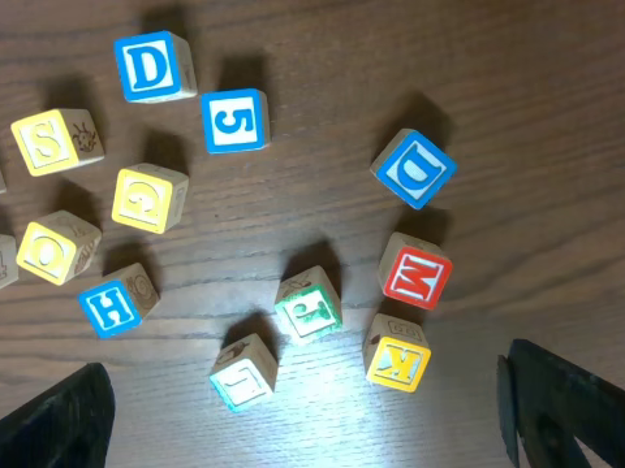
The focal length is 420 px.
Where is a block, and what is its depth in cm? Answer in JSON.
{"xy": [412, 167], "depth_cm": 21.4}
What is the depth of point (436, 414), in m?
0.284
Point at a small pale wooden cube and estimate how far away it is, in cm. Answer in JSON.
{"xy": [244, 371], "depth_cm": 25.2}
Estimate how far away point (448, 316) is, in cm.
26.5
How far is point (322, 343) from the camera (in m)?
0.277
